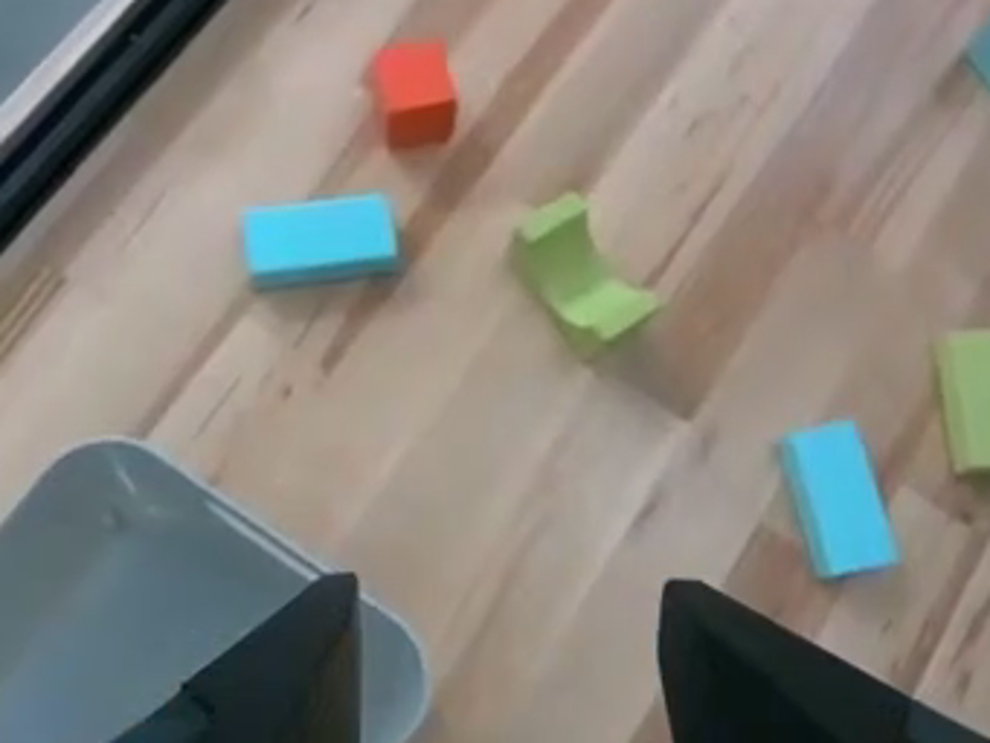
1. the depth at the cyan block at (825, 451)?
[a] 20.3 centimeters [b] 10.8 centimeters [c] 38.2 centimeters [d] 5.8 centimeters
c
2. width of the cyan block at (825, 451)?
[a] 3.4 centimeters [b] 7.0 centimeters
a
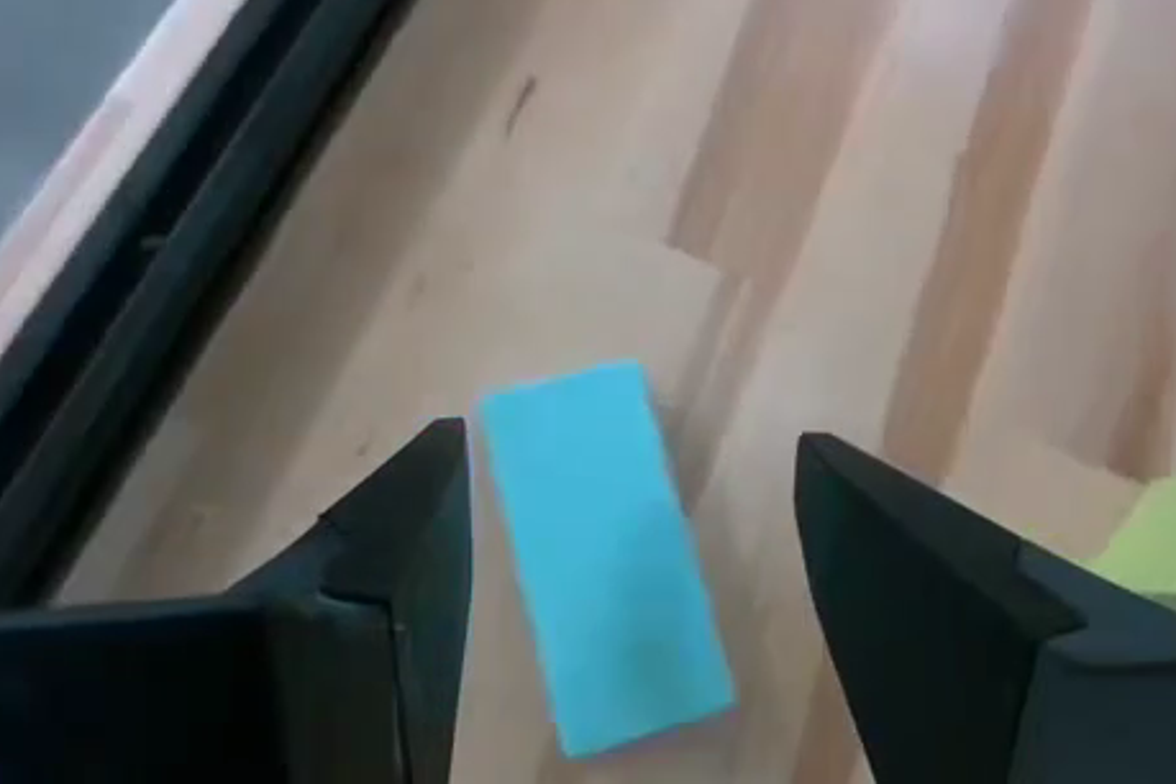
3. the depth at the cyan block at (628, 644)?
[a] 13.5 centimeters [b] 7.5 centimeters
a
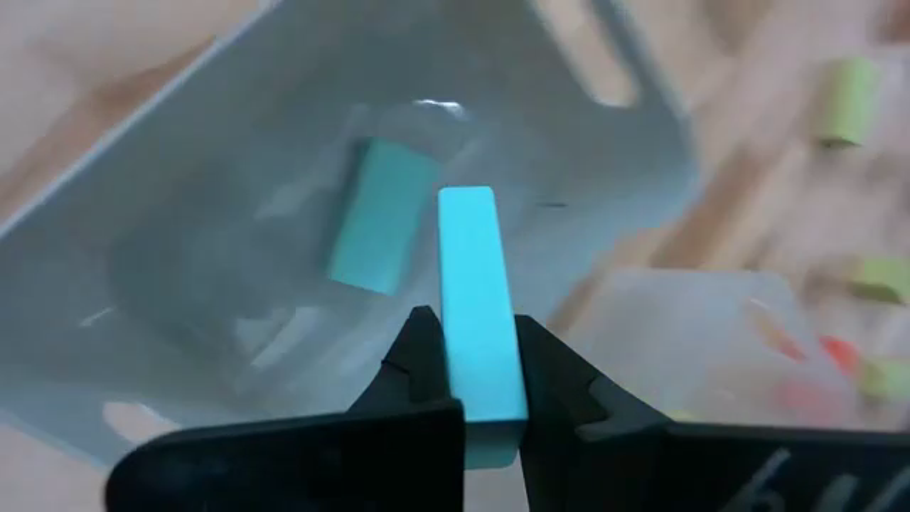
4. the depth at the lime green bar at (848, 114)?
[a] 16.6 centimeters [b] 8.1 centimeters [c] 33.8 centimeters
c
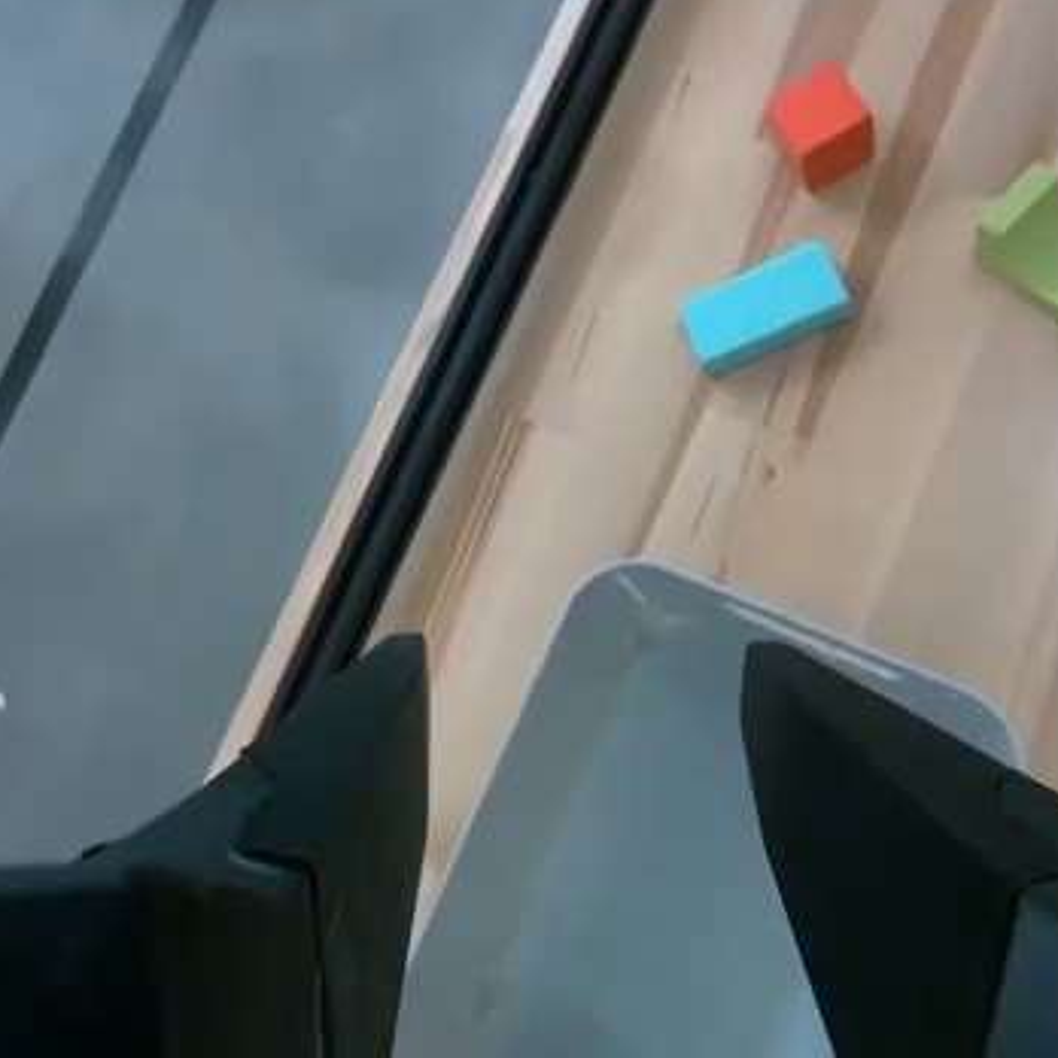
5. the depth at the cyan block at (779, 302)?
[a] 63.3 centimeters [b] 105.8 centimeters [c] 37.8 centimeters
c
